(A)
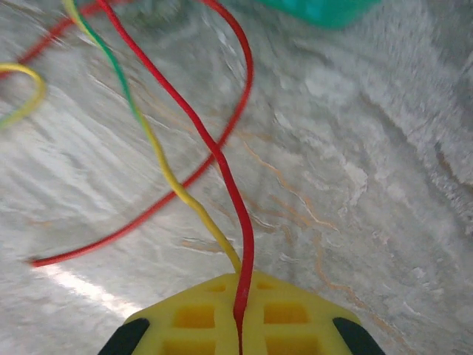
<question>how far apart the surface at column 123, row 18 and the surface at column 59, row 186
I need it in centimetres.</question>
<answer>8.6</answer>
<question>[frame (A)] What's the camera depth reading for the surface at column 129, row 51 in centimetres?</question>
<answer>13.8</answer>
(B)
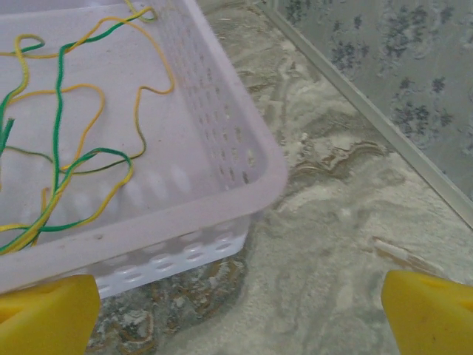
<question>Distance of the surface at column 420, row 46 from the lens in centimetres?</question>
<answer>25.9</answer>
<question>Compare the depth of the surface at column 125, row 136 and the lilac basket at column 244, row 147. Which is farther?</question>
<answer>surface at column 125, row 136</answer>
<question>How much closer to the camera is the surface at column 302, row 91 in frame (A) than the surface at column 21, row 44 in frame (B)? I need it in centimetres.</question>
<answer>13.0</answer>
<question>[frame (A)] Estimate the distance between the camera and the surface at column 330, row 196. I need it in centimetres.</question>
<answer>13.0</answer>
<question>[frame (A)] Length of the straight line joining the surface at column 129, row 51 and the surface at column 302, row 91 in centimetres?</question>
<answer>8.5</answer>
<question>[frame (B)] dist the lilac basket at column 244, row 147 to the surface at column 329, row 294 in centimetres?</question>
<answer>9.4</answer>
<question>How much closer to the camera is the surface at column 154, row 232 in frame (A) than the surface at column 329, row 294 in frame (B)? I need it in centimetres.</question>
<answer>2.6</answer>
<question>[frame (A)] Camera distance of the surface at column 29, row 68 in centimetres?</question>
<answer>13.8</answer>
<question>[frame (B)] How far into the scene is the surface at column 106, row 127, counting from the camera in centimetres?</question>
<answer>21.3</answer>
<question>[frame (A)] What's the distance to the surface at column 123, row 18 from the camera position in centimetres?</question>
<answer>13.9</answer>
